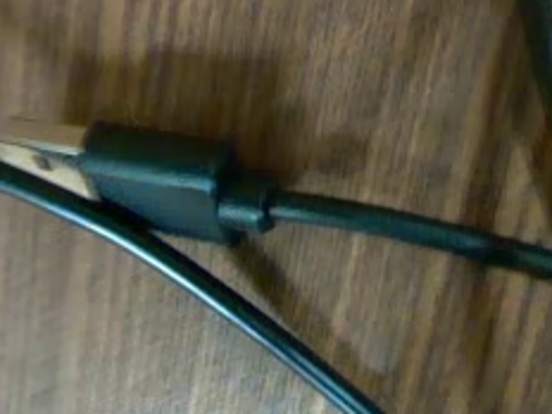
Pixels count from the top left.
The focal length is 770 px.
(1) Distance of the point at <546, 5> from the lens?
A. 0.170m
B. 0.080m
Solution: B.
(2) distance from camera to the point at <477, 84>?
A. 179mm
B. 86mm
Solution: B.
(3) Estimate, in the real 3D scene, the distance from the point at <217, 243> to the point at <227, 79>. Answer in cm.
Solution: 2.0cm.
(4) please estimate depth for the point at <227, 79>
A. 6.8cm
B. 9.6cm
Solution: B.
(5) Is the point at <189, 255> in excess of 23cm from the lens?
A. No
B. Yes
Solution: A.
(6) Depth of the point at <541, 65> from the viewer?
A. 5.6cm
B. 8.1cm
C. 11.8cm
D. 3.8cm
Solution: B.
